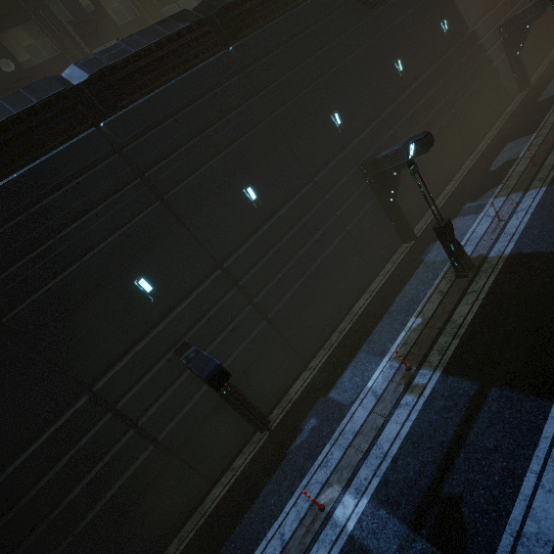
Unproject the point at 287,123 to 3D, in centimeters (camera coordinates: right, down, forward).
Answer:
(47, -654, 1374)

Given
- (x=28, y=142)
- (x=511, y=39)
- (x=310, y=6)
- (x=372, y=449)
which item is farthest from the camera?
(x=511, y=39)

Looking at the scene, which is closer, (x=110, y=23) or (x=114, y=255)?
(x=114, y=255)

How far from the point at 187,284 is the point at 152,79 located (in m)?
7.52

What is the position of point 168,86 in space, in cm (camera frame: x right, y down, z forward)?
(-377, -665, 1140)

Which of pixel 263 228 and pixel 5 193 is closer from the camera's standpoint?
pixel 5 193

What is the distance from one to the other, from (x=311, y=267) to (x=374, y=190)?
17.9ft

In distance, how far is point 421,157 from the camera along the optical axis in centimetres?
1811

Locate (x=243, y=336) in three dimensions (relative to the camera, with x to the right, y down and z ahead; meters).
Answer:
(-1.32, 2.38, 12.42)

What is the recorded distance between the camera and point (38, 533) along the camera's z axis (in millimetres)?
9064

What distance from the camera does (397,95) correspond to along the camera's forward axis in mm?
17572

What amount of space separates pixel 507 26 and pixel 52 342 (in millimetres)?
32318

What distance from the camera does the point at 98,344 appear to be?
401 inches

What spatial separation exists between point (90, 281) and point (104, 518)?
763cm

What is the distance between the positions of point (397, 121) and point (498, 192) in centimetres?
638

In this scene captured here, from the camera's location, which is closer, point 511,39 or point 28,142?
point 28,142

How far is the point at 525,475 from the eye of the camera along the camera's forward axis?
627 cm

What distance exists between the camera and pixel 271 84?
13.7 meters

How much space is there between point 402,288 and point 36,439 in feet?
47.4

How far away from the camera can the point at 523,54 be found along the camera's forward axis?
24.8 meters

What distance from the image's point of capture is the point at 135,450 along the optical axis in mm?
10388

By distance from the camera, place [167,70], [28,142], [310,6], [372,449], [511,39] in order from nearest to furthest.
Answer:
[372,449], [28,142], [167,70], [310,6], [511,39]

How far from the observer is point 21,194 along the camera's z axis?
9.27 meters
